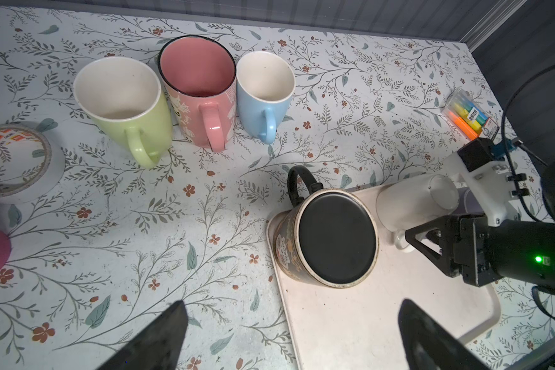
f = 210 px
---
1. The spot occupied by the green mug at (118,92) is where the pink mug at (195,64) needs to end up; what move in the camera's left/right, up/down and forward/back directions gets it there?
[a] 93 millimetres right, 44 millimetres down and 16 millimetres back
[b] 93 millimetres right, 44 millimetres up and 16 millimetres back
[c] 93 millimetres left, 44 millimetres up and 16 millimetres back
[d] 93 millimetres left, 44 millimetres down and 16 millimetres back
d
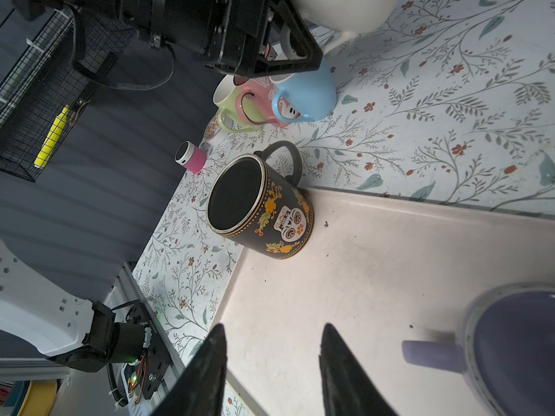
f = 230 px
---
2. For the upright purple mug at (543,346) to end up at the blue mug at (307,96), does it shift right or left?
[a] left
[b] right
a
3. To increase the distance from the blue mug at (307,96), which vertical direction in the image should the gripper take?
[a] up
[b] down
b
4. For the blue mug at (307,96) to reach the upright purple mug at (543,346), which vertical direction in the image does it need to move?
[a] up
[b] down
b
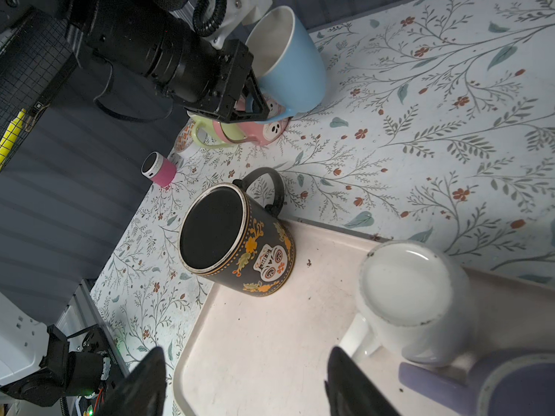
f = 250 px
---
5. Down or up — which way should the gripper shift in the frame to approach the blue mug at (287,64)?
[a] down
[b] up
b
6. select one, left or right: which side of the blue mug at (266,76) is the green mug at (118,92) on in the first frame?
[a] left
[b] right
a
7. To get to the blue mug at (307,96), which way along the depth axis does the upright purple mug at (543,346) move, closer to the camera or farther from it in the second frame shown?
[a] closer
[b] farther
b
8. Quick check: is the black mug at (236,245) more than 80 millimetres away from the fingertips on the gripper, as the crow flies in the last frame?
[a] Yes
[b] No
a
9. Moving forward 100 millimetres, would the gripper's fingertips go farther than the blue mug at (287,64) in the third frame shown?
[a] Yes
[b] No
b
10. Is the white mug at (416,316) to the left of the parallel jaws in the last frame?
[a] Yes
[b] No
b
